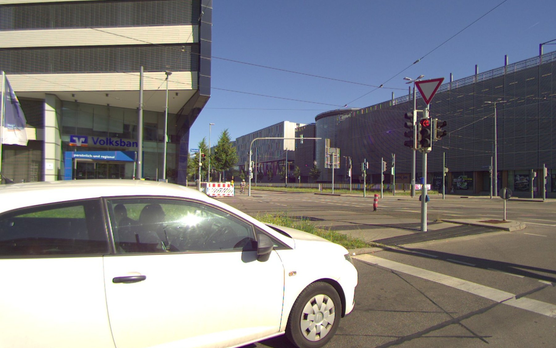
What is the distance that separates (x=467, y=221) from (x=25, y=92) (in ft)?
114

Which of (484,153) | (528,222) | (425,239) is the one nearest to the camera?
(425,239)

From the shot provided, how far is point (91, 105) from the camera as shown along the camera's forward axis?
30361 mm

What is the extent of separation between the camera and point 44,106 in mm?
26660

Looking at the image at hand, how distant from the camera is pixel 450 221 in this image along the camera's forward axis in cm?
1044

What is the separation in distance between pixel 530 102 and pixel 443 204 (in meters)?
49.7

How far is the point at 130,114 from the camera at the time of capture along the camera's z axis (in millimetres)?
32039

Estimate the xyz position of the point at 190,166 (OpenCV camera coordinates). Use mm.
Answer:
(-15523, -1269, 54131)

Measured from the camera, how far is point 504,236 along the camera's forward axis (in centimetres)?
801

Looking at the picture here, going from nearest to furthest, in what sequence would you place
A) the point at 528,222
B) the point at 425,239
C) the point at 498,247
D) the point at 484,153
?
1. the point at 498,247
2. the point at 425,239
3. the point at 528,222
4. the point at 484,153

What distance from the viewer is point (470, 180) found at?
6254 cm

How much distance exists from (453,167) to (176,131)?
58.6m

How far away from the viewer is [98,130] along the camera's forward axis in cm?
3014

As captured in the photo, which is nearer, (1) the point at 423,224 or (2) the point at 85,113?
(1) the point at 423,224

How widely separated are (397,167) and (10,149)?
74.5 meters

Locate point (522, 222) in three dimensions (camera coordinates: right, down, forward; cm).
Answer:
(857, 163, 1064)

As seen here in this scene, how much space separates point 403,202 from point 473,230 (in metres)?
11.2

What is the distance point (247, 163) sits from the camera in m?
28.0

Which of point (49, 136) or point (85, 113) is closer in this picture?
point (49, 136)

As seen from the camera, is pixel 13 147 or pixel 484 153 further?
pixel 484 153

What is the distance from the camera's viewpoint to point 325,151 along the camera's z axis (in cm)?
3438

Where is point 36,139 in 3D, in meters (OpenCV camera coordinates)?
(-22.79, -3.13, 28.86)

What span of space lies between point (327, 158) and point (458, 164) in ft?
144
